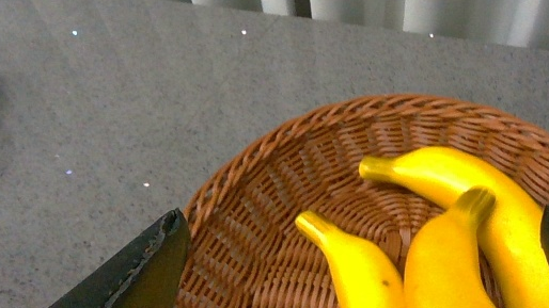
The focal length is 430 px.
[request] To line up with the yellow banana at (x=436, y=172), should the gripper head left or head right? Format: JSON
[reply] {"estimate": "right"}
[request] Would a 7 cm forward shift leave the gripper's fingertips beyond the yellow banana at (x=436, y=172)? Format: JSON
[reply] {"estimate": false}
